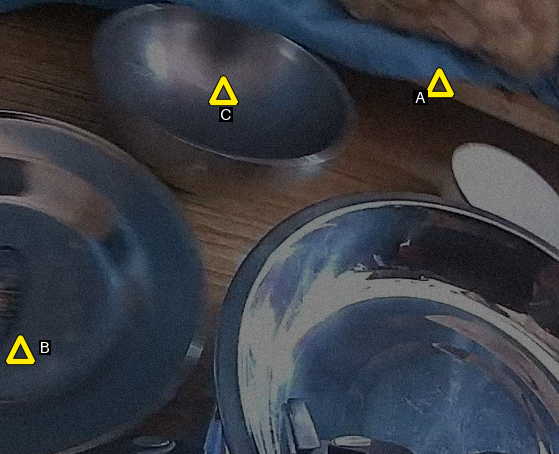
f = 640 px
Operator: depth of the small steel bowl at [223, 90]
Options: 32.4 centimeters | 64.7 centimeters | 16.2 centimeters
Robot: 32.4 centimeters
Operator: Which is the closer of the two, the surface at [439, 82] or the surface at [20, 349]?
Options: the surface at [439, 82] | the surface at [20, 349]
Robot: the surface at [20, 349]
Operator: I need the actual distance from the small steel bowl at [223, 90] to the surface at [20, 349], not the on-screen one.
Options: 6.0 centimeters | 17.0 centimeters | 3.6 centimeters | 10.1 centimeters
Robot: 17.0 centimeters
